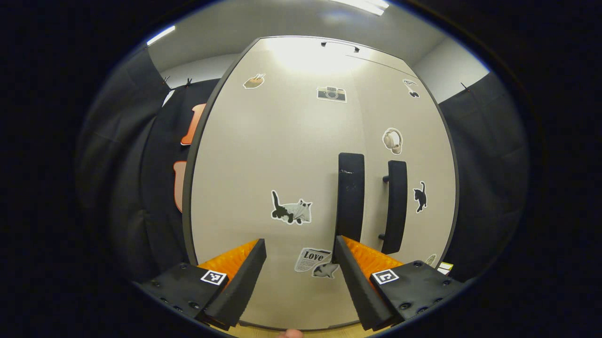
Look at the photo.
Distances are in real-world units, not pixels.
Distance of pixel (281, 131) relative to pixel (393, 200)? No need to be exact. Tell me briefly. It's about 18 cm.
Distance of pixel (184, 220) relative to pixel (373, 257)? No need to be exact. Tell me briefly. It's about 25 cm.
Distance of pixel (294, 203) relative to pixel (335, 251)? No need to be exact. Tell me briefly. It's about 8 cm.
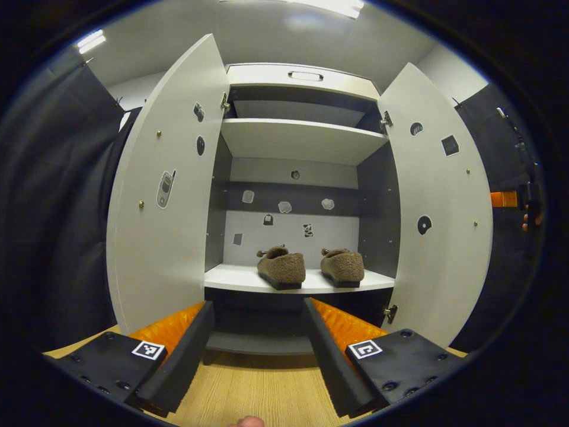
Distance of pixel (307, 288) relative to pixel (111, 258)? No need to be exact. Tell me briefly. It's about 38 cm.
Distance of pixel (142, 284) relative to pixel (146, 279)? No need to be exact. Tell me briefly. It's about 1 cm.
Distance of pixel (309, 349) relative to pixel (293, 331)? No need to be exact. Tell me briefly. It's about 10 cm.
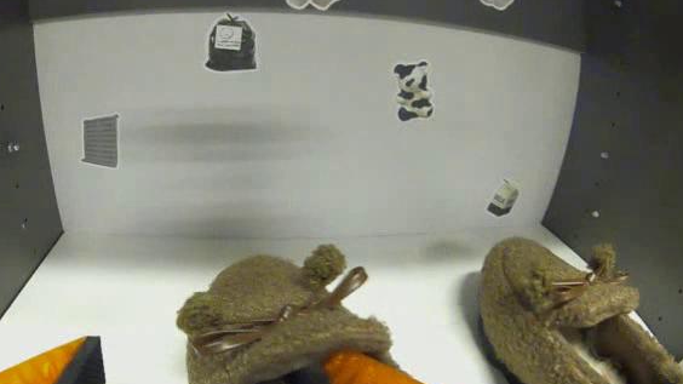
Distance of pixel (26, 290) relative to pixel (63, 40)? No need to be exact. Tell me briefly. It's about 23 cm.
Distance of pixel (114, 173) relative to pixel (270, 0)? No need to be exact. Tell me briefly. It's about 21 cm.
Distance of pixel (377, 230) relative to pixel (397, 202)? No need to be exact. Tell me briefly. It's about 4 cm.
